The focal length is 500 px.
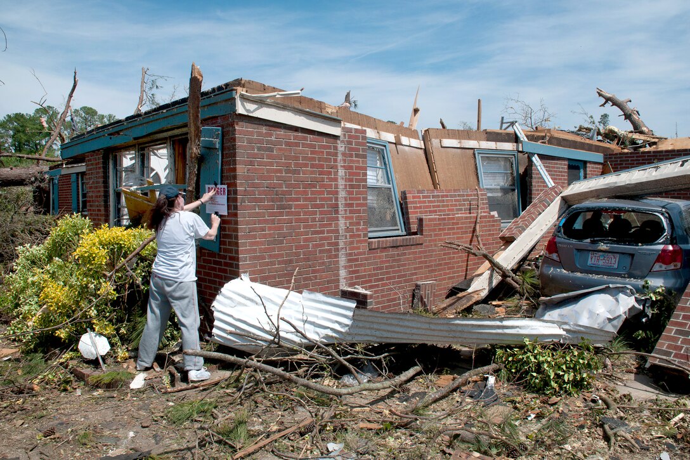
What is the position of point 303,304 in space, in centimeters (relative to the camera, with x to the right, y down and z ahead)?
(-41, 73, 496)

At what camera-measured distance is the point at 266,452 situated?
11.9ft

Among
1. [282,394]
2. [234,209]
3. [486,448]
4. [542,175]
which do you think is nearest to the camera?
[486,448]

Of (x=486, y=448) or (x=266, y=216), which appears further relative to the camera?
(x=266, y=216)

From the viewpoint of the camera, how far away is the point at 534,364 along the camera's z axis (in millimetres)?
4621

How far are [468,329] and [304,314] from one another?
5.13 ft

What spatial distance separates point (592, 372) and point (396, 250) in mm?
3112

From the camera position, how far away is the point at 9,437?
12.9 feet

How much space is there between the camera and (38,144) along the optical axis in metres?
31.8

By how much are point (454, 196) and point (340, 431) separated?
5145 millimetres

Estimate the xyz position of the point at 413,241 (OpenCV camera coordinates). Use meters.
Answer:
(1.02, 0.17, 7.43)

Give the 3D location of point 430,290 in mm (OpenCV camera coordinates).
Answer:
(1278, 906, 7461)

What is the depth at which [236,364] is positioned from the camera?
492 cm

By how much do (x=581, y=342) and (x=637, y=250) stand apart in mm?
1657

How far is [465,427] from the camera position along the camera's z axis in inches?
152

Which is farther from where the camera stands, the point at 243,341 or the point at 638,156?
the point at 638,156

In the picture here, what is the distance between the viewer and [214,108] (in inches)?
221

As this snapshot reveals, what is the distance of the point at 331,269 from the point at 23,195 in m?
9.70

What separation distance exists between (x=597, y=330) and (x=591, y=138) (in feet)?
33.1

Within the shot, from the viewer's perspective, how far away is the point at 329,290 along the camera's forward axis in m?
6.34

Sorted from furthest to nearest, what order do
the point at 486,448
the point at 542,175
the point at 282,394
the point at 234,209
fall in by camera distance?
1. the point at 542,175
2. the point at 234,209
3. the point at 282,394
4. the point at 486,448

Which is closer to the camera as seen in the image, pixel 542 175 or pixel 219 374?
pixel 219 374

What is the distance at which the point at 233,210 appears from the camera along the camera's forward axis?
544 cm
